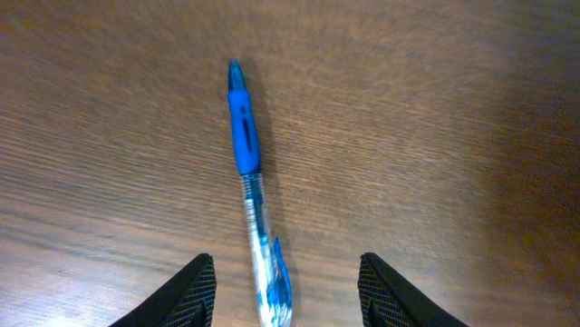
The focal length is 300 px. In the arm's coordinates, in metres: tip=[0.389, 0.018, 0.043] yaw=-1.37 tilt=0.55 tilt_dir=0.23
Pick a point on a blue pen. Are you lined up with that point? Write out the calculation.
Blue pen: at (270, 272)
Where the gripper would land: (290, 242)
Error right in the image ~ -0.009 m
Error up in the image ~ -0.014 m
Image right, in the arm's axes = (cos(yaw), sin(yaw)) = (cos(-1.37), sin(-1.37)) = (0.199, -0.980)
Image up, in the arm's axes = (-sin(yaw), cos(yaw)) = (0.980, 0.199)
Move = error right * image right + error up * image up = -0.009 * (0.199, -0.980) + (-0.014) * (0.980, 0.199) = (-0.016, 0.006) m
Goal = tip + move = (0.389, 0.018) + (-0.016, 0.006) = (0.373, 0.024) m
Distance to move = sqrt((-0.016)**2 + 0.006**2) = 0.017 m
Lined up (within 0.02 m)? 0.017 < 0.02, so yes
